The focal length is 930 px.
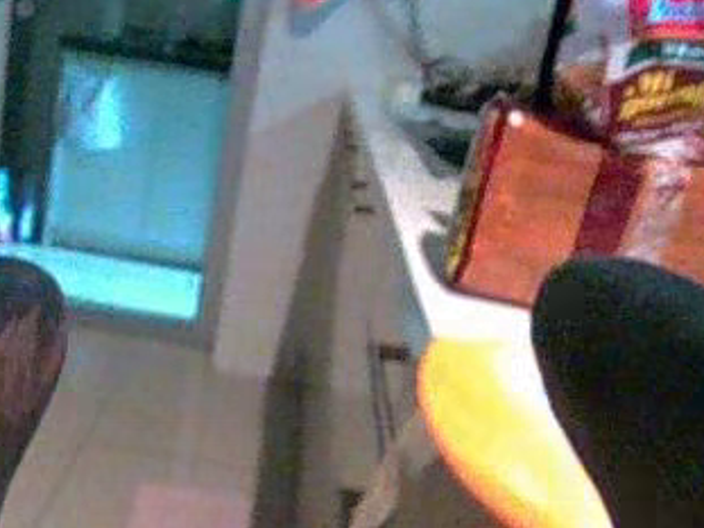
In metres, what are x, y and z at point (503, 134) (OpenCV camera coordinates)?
(0.092, -0.080, 0.583)

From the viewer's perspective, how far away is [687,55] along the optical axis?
1.847 ft

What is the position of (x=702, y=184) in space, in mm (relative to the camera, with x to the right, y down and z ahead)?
(205, -48, 576)

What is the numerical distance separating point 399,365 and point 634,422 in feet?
1.760

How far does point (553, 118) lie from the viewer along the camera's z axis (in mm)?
596

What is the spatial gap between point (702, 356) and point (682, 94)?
52.9cm

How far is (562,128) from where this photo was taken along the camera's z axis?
58.8 centimetres

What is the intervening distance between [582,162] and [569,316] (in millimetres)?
496

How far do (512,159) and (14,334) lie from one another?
0.523 meters

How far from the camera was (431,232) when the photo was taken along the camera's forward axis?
0.764 metres

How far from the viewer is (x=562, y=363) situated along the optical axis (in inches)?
3.98

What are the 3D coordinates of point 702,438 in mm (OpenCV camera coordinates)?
(27, 14, 78)

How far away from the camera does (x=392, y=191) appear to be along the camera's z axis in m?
0.888

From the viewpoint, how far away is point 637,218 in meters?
0.586

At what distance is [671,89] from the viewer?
570 mm

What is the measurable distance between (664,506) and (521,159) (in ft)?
1.684

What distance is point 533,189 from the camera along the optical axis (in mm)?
587
